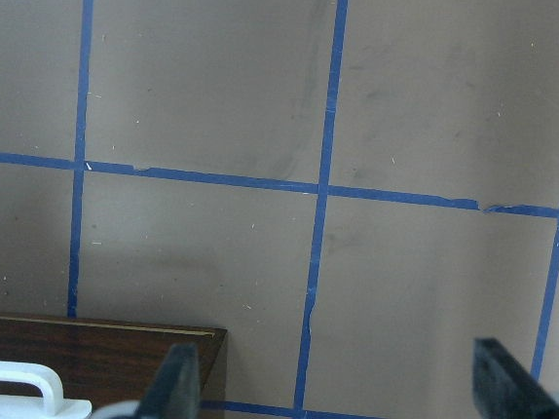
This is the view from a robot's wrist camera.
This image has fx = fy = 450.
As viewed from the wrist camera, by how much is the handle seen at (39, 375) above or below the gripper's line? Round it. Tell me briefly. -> About 8 centimetres down.
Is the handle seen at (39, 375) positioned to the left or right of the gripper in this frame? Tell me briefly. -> Looks like left.
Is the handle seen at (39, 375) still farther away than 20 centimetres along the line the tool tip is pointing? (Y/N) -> N
